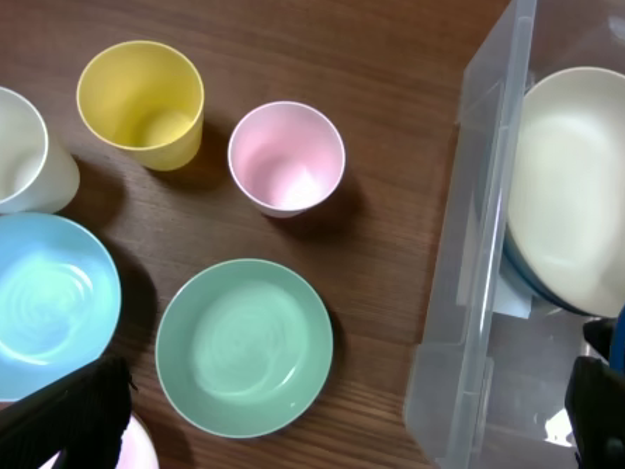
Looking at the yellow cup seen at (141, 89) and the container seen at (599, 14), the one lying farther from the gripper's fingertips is the container.
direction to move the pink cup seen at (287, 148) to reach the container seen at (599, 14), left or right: right
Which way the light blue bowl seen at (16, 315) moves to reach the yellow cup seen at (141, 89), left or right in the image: right.
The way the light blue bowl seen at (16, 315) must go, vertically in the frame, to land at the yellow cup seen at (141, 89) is up.
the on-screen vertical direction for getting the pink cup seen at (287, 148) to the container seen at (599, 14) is up
